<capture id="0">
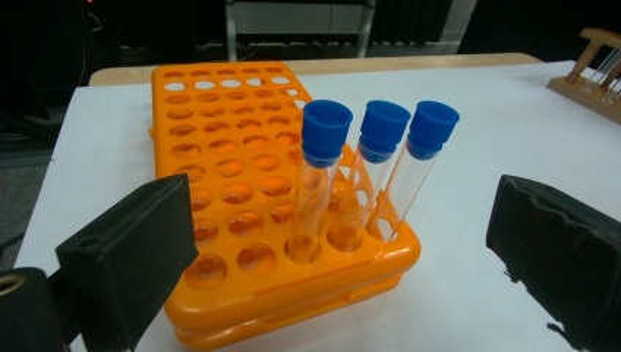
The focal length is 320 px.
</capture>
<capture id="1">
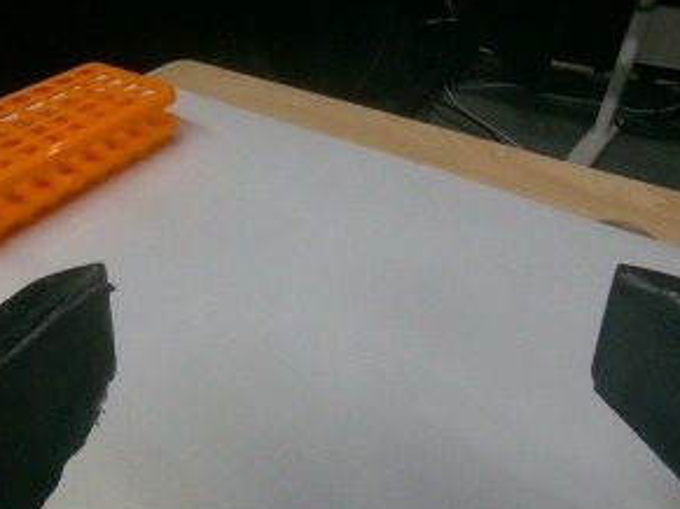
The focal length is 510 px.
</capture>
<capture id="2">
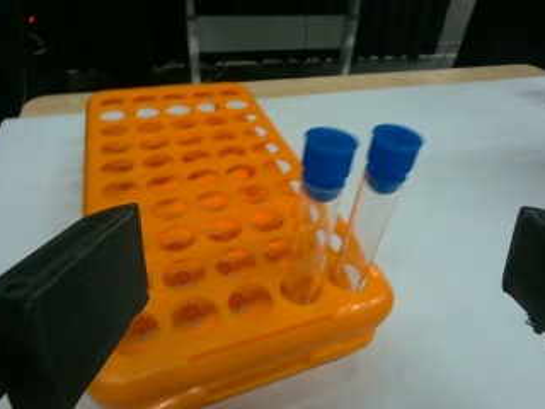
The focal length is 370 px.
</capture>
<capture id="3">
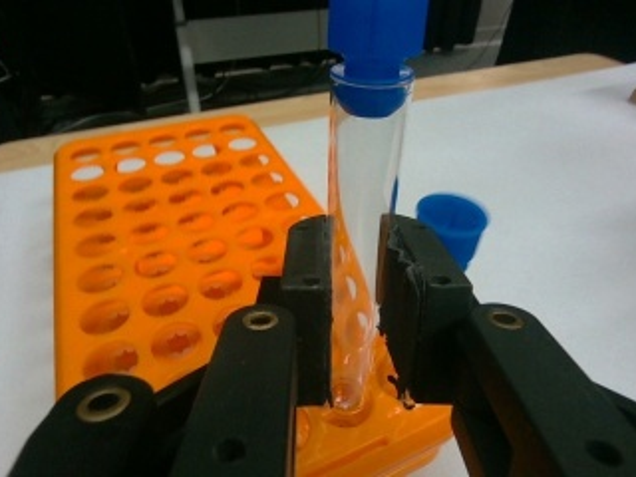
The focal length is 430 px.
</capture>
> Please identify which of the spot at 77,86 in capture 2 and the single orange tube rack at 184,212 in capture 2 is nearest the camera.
single orange tube rack at 184,212 in capture 2
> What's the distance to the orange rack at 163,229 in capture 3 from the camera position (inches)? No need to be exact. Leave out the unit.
8
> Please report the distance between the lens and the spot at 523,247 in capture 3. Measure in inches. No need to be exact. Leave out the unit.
11
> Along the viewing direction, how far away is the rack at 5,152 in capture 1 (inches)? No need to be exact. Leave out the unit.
14
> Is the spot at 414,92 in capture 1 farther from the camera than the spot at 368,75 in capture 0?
yep
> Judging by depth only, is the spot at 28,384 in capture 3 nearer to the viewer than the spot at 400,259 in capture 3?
nope
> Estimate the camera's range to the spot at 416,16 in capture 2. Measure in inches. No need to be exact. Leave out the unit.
92
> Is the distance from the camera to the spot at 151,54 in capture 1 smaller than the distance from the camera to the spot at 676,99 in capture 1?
yep
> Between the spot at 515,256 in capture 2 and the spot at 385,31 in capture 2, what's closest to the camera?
spot at 515,256 in capture 2
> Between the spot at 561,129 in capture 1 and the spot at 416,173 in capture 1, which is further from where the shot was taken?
spot at 561,129 in capture 1
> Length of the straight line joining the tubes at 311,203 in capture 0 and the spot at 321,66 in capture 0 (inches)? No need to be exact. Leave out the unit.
16
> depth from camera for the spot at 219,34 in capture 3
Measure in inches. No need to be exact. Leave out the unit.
62
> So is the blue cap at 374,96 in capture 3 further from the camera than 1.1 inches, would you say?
yep
